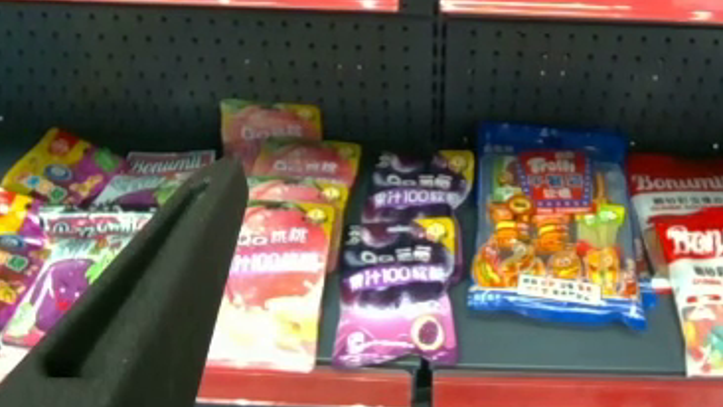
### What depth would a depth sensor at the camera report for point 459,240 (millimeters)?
626 millimeters

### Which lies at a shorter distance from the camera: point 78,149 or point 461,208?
Point 461,208

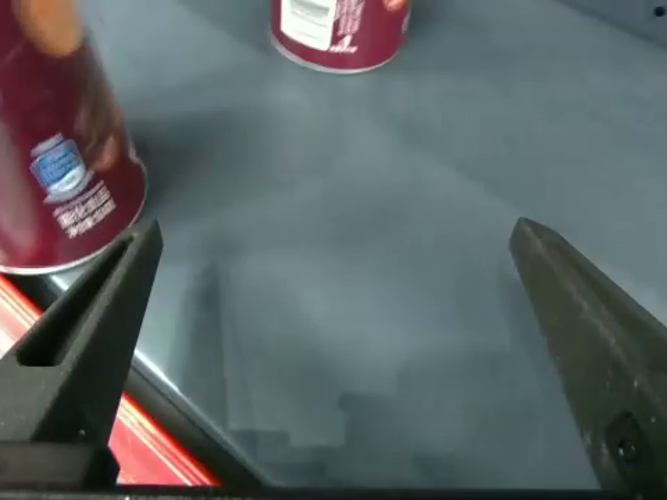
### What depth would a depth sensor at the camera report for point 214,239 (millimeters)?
160 millimeters

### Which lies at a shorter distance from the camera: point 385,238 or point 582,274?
Point 582,274

